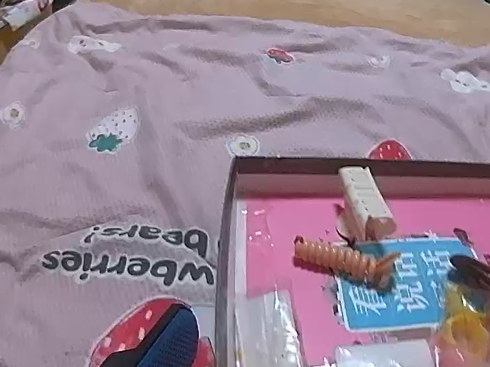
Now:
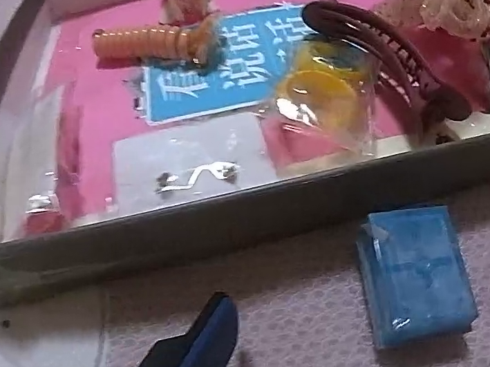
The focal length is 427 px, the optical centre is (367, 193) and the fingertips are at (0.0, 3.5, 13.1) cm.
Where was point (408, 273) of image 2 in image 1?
out of view
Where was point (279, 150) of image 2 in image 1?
out of view
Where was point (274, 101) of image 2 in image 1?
[438, 335]
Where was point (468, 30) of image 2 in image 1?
out of view
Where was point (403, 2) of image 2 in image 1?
out of view
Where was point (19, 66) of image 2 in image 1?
[230, 248]
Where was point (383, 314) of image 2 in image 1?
out of view
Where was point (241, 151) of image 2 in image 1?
out of view
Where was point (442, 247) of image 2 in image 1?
out of view
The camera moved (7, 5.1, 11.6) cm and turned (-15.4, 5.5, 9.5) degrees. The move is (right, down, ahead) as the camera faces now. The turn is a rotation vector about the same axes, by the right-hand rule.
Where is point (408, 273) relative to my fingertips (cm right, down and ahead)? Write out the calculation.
Same point in image 1: out of view, so can't triangulate
Estimated depth ≈ 12.5 cm
Right of the camera = (x - centre x) * depth / focal length = (408 - 367) * 12.5 / 427 = 1.2 cm
Down from the camera = (y - centre y) * depth / focal length = (273 - 193) * 12.5 / 427 = 2.3 cm
From the fingertips = (right, down, depth) - fingertips = (1.2, 2.3, 12.5) - (0.0, 3.5, 13.1) = (1.2, -1.2, -0.6) cm
Between the fingers? maybe
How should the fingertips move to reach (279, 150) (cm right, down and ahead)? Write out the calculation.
Same point in image 1: out of view, so can't triangulate
Estimated depth ≈ 16.8 cm
Right of the camera = (x - centre x) * depth / focal length = (279 - 367) * 16.8 / 427 = -3.5 cm
Down from the camera = (y - centre y) * depth / focal length = (150 - 193) * 16.8 / 427 = -1.7 cm
From the fingertips = (right, down, depth) - fingertips = (-3.5, -1.7, 16.8) - (0.0, 3.5, 13.1) = (-3.5, -5.2, 3.7) cm
Between the fingers? no
